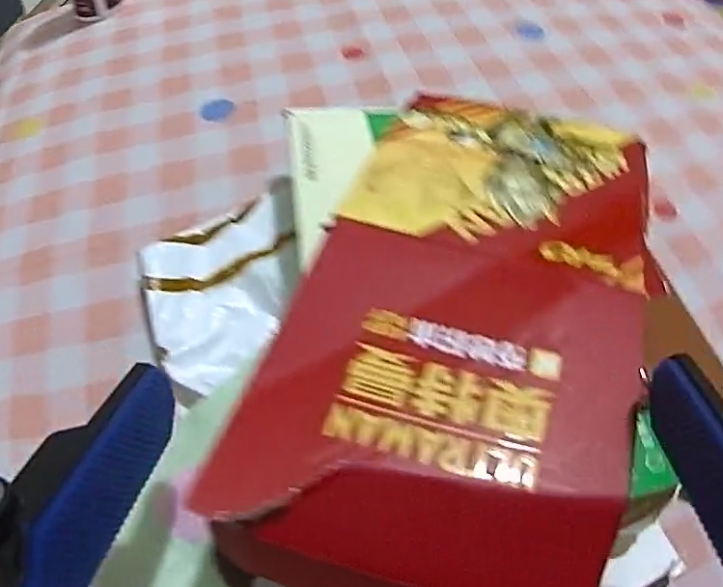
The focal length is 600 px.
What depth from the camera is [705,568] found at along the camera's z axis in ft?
0.432

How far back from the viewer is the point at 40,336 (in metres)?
0.181

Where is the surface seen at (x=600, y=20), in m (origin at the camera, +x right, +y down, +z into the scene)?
(0.131, -0.147, 0.281)

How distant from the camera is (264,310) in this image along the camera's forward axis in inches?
6.97

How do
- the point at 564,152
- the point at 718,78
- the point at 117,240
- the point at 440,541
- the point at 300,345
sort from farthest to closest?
the point at 718,78, the point at 117,240, the point at 564,152, the point at 300,345, the point at 440,541

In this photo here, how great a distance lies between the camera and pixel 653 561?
0.120m

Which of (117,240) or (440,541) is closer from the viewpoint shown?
(440,541)

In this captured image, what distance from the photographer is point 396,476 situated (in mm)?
107

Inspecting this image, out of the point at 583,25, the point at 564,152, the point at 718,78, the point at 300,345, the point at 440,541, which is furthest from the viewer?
the point at 583,25

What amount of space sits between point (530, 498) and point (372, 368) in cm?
4.1

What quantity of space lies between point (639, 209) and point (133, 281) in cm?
16.2

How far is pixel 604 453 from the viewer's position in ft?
0.349

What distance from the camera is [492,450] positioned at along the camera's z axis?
10.9 centimetres

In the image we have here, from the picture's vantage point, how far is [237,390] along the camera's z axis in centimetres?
15.5

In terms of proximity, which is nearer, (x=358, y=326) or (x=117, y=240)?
(x=358, y=326)

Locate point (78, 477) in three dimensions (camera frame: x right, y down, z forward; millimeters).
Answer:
(-41, 28, 78)

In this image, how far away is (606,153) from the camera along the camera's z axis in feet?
0.575

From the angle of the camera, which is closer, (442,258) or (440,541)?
(440,541)

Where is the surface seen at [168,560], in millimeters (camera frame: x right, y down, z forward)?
(-47, 66, 129)

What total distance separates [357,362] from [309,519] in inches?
1.32

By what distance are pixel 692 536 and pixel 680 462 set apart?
7.0 centimetres

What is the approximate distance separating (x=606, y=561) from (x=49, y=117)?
276mm

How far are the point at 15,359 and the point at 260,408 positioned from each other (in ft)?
0.375
